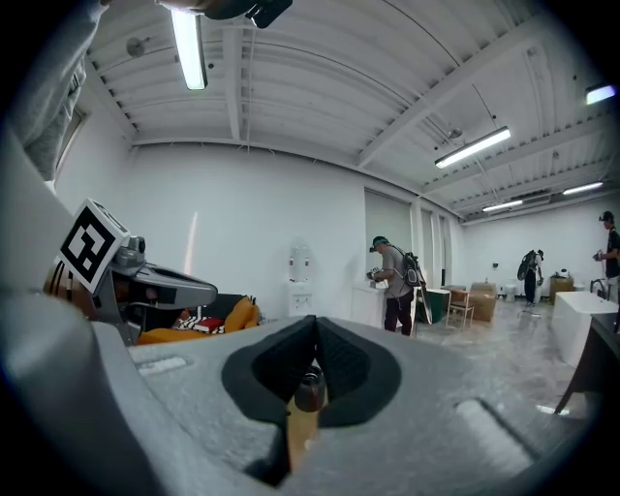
Query: Depth of the point at (x=389, y=207) from the viewer?
Result: About 288 cm.
Query: Given the point at (x=288, y=136) and the point at (x=248, y=117), return the one closer to the camera.
Result: The point at (x=248, y=117).
Query: Let me know whether the point at (x=356, y=279) is farther from the camera than 500 cm. Return a boolean.
Result: False
